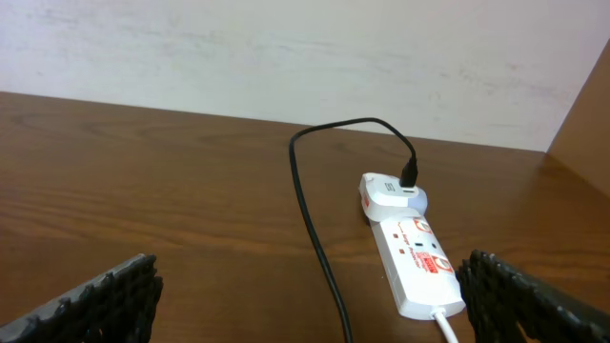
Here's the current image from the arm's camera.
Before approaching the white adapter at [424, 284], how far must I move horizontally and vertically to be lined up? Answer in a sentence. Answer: Aligning the claw with the white adapter at [424, 284] in the tool frame takes 112 mm right and 144 mm down.
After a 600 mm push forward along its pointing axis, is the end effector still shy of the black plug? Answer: No
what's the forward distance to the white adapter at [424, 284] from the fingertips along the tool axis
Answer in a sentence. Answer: The approach depth from the fingertips to the white adapter at [424, 284] is about 144 mm.
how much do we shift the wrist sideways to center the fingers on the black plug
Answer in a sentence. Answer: Compared with the fingertips, the black plug sits off to the side by 125 mm right.
